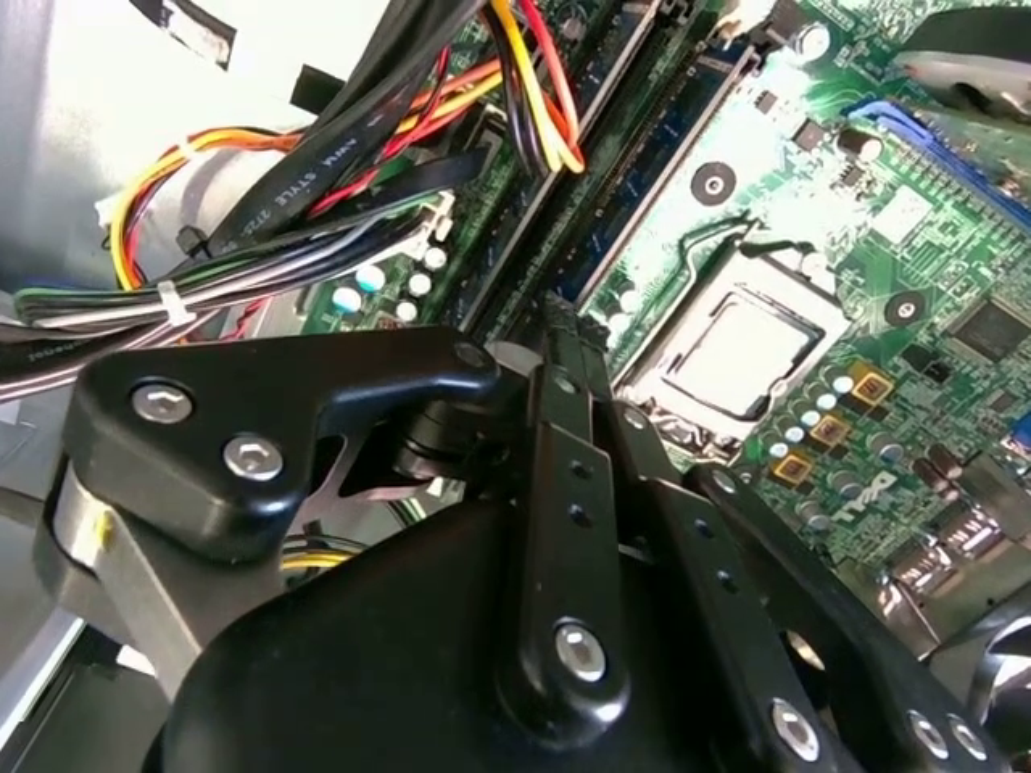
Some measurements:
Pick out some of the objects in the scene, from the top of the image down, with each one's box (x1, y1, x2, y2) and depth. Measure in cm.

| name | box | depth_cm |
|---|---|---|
| green motherboard | [585, 0, 1031, 570] | 18.6 |
| black cable bundle | [208, 0, 483, 256] | 9.9 |
| green motherboard | [304, 0, 620, 335] | 17.2 |
| black cable bundle | [18, 216, 422, 335] | 12.2 |
| black cable bundle | [0, 314, 213, 401] | 11.0 |

